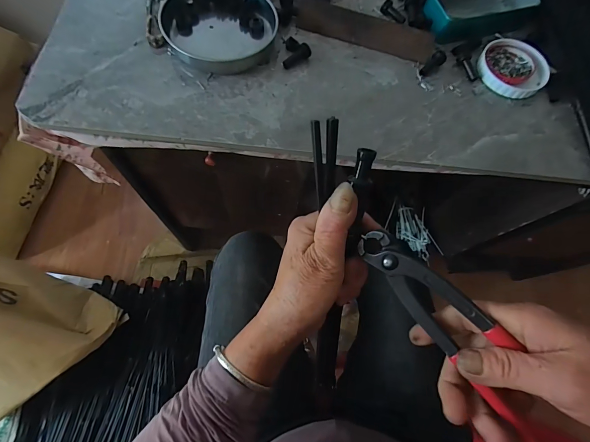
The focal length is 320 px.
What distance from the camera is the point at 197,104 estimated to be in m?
0.378

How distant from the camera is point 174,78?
0.389 meters

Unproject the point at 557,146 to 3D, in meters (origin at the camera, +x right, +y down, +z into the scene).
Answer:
(0.334, -0.094, 0.405)

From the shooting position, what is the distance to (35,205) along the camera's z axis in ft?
3.559

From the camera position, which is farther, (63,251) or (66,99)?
(63,251)

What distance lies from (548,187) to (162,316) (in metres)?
0.965

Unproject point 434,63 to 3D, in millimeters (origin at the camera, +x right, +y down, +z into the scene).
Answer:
(189, -214, 430)

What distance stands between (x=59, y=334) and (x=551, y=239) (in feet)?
4.797

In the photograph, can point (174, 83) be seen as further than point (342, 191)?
Yes

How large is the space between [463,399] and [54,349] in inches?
35.18

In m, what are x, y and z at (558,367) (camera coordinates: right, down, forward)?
(0.145, 0.081, 0.175)

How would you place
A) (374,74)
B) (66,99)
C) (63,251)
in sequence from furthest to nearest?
(63,251) > (374,74) > (66,99)

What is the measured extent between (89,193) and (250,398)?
3.905 ft

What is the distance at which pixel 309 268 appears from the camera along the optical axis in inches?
9.07

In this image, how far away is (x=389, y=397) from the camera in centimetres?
46.7

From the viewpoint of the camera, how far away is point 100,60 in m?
0.390

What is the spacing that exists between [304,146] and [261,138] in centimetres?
5.2

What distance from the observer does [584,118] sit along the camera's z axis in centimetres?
41.6

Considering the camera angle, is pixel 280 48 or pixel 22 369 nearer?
pixel 280 48

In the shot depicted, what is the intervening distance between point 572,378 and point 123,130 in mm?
431

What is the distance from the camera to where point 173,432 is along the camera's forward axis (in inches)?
9.14

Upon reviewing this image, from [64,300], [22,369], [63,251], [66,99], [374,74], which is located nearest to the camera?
[66,99]

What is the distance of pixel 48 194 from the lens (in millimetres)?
1122
